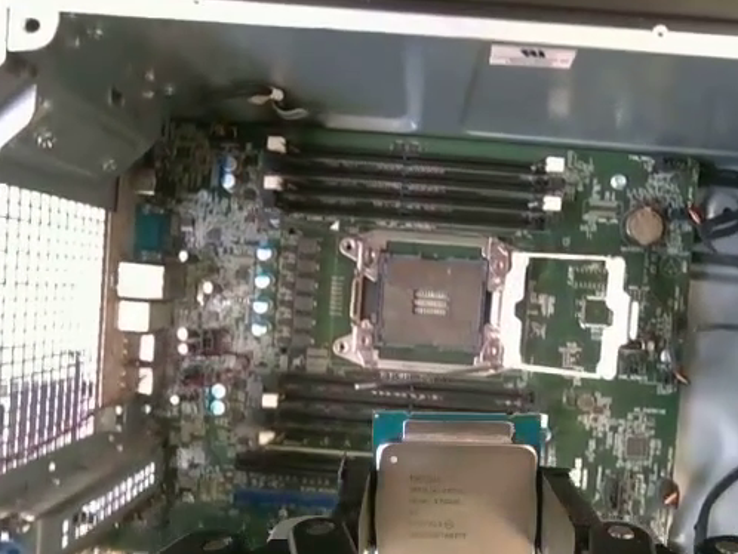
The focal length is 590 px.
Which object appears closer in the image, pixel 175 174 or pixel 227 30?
pixel 227 30

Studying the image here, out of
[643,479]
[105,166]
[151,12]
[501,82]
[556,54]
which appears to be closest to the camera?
[151,12]

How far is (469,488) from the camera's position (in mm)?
150

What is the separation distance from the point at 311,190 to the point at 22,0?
0.16 meters

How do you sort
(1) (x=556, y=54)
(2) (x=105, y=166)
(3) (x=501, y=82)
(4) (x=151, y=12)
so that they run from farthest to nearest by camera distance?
(2) (x=105, y=166) → (3) (x=501, y=82) → (1) (x=556, y=54) → (4) (x=151, y=12)

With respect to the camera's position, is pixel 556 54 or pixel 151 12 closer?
pixel 151 12

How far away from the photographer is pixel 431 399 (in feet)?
1.05

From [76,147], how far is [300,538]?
19.9cm

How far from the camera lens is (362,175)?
1.066 ft

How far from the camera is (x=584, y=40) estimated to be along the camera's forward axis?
17.4cm

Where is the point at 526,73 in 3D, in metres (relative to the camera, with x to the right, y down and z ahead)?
(0.062, -0.080, 0.230)

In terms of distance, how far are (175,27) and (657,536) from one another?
341mm

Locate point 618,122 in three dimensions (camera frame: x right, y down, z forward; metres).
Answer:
(0.121, -0.075, 0.278)

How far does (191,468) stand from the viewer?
1.088 feet

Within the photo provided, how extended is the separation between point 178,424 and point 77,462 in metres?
0.06

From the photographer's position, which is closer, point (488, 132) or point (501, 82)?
point (501, 82)

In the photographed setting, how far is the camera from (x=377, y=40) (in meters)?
0.21

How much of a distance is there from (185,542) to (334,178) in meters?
0.25

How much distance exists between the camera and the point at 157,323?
1.033 ft

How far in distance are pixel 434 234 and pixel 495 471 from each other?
7.45 inches

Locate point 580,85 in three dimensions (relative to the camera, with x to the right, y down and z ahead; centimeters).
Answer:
(8.6, -7.8, 23.6)

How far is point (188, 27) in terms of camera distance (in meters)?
0.20

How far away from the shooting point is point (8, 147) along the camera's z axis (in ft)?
0.68
